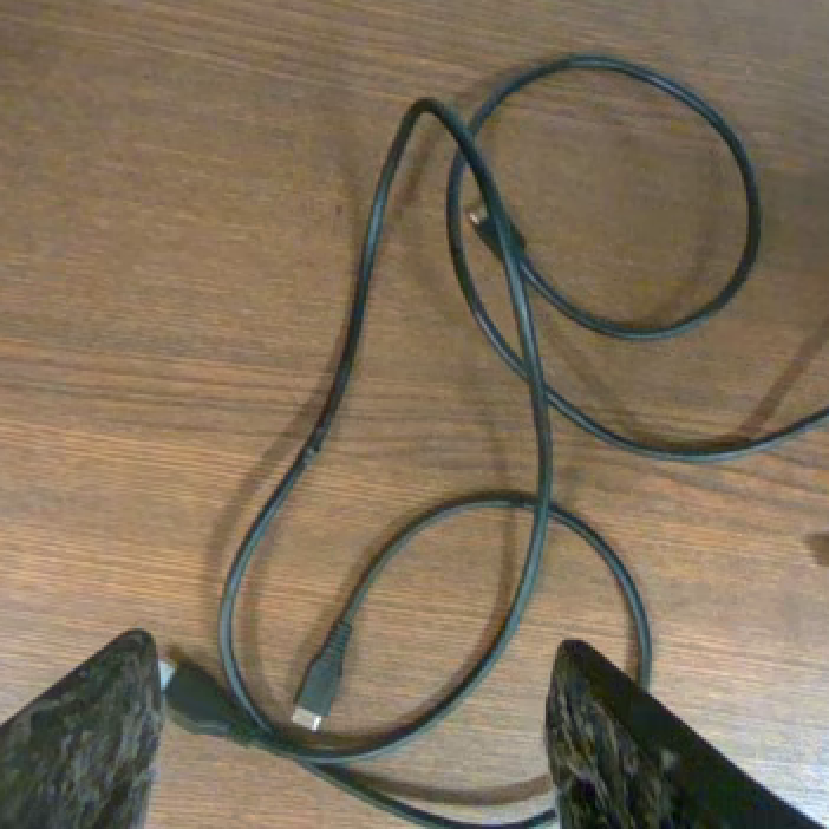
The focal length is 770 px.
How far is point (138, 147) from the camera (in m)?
0.357
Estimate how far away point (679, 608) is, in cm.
34.5
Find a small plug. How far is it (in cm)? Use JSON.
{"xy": [324, 674], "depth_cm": 32.6}
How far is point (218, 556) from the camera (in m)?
0.334
